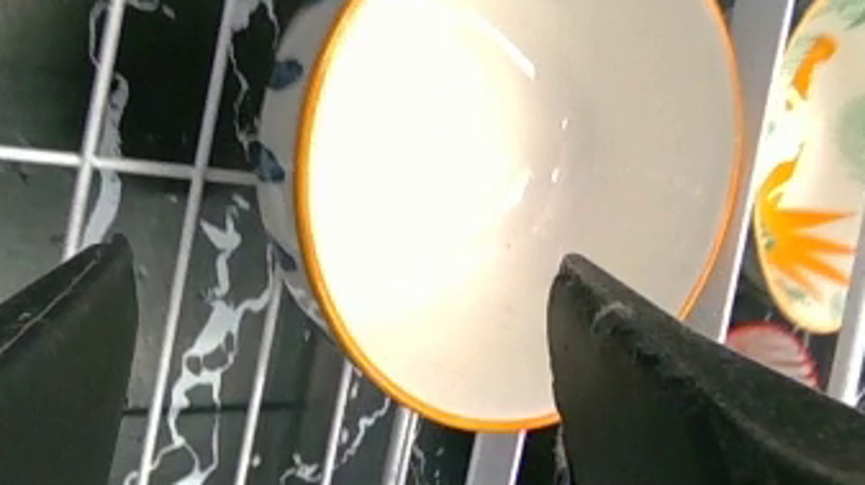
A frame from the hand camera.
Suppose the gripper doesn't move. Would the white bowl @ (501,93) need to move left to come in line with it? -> yes
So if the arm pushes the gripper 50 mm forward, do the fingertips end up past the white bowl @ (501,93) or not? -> no
